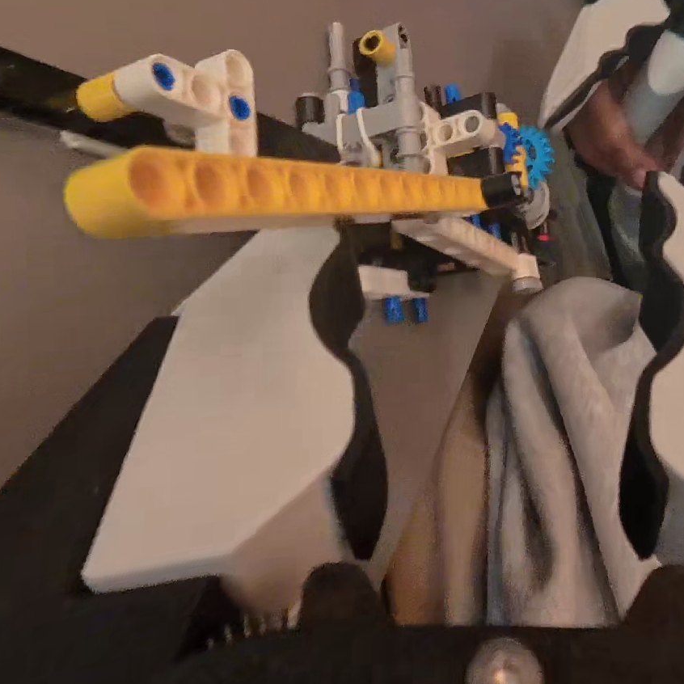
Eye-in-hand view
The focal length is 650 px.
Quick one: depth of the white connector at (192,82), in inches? 4.4 in
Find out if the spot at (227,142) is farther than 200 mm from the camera No
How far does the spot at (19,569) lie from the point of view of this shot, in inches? 3.0 in
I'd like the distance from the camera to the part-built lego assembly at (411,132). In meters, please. 0.161 m
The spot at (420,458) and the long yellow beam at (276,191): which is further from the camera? The spot at (420,458)
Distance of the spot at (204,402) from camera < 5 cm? No
